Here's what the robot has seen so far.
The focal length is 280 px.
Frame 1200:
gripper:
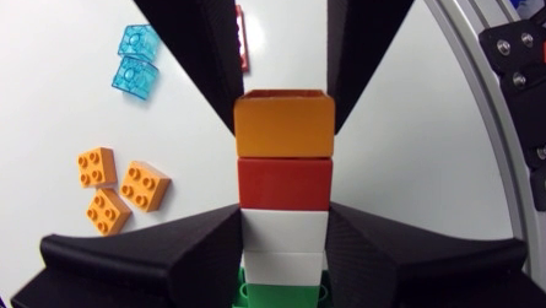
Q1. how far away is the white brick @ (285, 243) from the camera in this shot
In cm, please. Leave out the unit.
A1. 10.7

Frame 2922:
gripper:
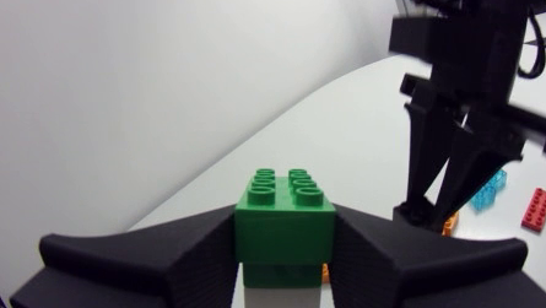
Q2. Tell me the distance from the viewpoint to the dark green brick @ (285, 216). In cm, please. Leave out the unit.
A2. 8.8

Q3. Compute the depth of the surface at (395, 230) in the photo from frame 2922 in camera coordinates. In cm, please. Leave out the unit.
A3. 6.5

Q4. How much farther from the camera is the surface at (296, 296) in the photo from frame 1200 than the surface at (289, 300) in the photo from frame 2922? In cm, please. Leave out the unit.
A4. 2.4

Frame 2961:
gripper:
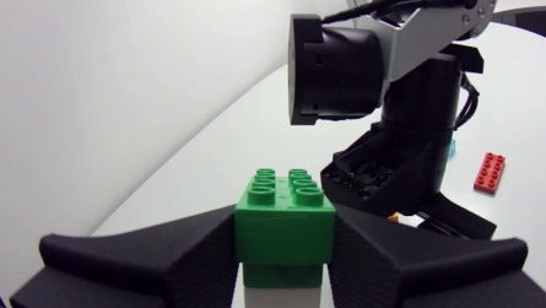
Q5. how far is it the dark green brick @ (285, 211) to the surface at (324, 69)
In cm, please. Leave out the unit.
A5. 9.2

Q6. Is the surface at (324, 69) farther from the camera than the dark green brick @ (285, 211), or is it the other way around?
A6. surface at (324, 69)

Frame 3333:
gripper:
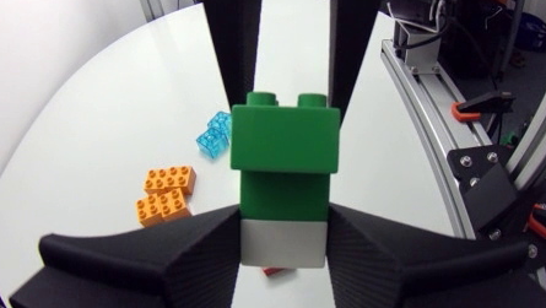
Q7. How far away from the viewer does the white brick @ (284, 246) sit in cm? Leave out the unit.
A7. 9.8

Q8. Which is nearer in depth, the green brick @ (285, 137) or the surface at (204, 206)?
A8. green brick @ (285, 137)

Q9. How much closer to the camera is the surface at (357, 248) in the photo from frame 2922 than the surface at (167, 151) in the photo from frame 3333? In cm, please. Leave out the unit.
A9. 33.0

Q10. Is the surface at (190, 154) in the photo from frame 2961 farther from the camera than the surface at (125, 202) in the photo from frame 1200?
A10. yes

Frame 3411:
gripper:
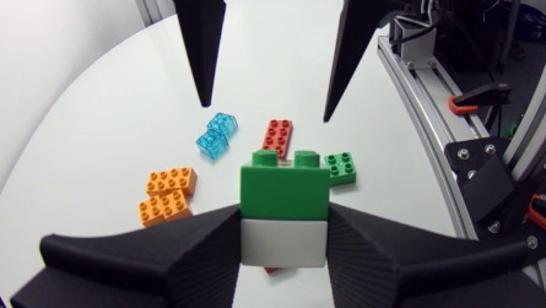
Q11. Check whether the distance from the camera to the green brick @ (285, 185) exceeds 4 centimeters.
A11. yes

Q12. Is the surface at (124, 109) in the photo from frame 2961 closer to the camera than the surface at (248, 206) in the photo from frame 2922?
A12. no

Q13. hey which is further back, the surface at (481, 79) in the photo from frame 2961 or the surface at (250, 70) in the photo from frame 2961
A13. surface at (250, 70) in the photo from frame 2961

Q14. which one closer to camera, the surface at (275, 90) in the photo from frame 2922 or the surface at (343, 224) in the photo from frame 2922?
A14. surface at (343, 224) in the photo from frame 2922

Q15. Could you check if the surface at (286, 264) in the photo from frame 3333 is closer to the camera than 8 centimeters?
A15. no

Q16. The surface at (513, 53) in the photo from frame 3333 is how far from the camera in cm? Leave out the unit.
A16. 134.4

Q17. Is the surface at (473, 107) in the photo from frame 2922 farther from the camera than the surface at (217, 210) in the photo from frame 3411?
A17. yes

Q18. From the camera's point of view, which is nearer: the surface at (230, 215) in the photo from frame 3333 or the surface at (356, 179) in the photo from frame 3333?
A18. surface at (230, 215) in the photo from frame 3333

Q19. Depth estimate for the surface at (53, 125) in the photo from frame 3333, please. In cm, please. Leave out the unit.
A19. 51.4

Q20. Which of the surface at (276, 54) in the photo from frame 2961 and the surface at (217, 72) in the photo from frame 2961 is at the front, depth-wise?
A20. surface at (217, 72) in the photo from frame 2961

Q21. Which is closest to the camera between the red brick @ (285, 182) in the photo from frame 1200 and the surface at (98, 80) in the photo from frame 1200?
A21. red brick @ (285, 182) in the photo from frame 1200

